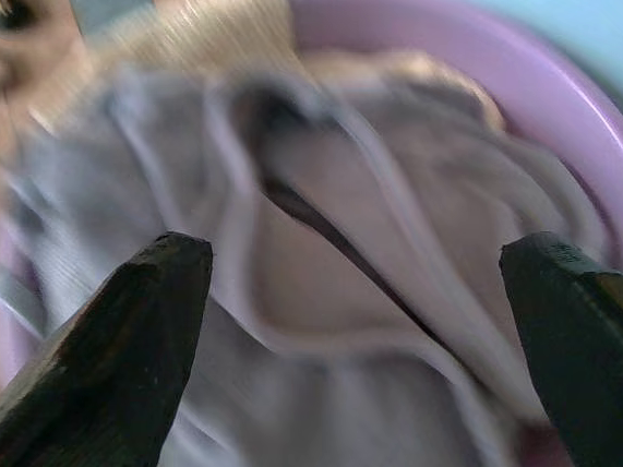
<question>Order the surface at x=106, y=306 and the surface at x=7, y=127 by distance to the camera: which is closest?</question>
<answer>surface at x=106, y=306</answer>
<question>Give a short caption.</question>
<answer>Grey fabric in a purple container</answer>
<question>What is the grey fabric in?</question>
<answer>A purple container</answer>
<question>Estimate the distance from the camera to the point located at x=334, y=292. Use centimeters.</question>
<answer>15.2</answer>
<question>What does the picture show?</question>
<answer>A blurry close-up of crumpled grey fabric in a purple container, with two dark gripper fingers at the lower left and right.</answer>
